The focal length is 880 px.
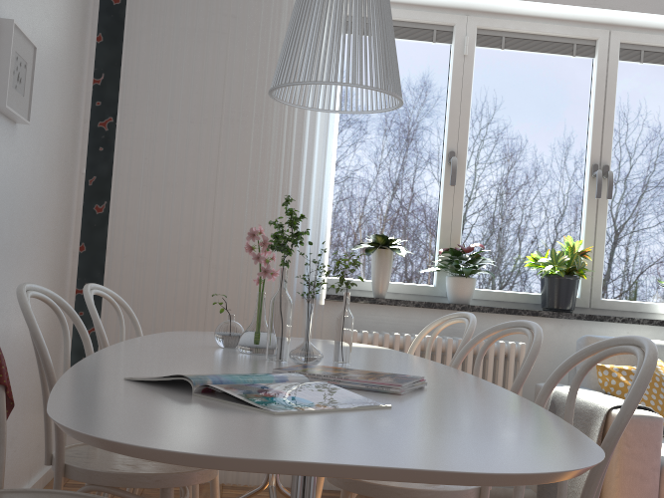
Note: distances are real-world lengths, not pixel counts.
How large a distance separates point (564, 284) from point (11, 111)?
9.03 ft

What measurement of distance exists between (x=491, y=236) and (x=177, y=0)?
1.96m

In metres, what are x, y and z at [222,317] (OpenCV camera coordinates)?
(-0.52, 0.32, 4.15)

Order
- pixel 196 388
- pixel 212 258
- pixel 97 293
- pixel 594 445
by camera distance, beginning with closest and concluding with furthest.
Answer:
pixel 594 445
pixel 196 388
pixel 97 293
pixel 212 258

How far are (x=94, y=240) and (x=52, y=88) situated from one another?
0.91 metres

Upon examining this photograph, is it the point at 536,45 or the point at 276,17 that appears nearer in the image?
the point at 276,17

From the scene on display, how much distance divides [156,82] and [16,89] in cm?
139

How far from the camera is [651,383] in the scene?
374cm

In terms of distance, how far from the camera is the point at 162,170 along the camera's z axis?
4.15 m

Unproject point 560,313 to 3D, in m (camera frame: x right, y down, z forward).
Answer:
(1.12, 0.31, 4.34)

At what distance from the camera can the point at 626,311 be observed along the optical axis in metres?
4.64

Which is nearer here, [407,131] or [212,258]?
[212,258]

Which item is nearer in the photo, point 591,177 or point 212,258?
point 212,258

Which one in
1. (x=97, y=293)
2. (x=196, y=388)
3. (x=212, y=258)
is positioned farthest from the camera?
(x=212, y=258)

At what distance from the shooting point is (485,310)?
14.1ft

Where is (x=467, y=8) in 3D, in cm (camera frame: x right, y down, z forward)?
(69, -123, 458)

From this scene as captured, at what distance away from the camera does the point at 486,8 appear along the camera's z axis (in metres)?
4.56

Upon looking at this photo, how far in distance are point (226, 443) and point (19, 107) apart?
2147 millimetres

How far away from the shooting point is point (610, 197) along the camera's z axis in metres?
4.55

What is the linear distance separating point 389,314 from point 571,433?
9.63 feet

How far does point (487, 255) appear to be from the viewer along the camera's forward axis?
4.60 metres

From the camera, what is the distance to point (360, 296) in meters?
4.43

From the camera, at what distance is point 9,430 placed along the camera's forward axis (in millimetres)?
3199
